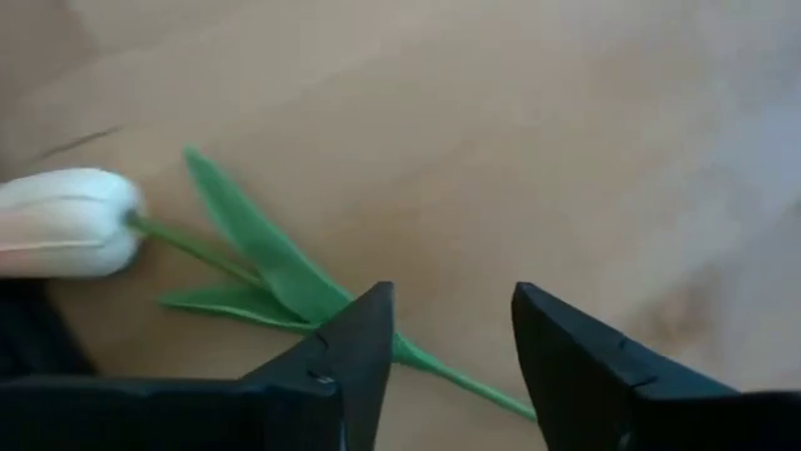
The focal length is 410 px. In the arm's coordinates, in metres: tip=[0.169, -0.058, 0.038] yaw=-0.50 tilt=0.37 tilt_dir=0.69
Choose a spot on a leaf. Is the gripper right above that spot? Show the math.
Leaf: at (238, 301)
Spot straight below the gripper: (404, 273)
Offset right in the image ≈ -0.072 m
Offset up in the image ≈ -0.011 m
Image right, in the arm's axes = (cos(yaw), sin(yaw)) = (cos(-0.50), sin(-0.50)) = (0.878, -0.479)
Image up, in the arm's axes = (-sin(yaw), cos(yaw)) = (0.479, 0.878)
Move = offset right · image right + offset up · image up = -0.072 · (0.878, -0.479) + (-0.011) · (0.479, 0.878) = (-0.068, 0.025) m
New position = tip + move = (0.169, -0.058) + (-0.068, 0.025) = (0.101, -0.033) m
Length of the move = √((-0.068)² + 0.025²) = 0.072 m
Lined up (within 0.02 m)? 0.072 ≥ 0.02, so no
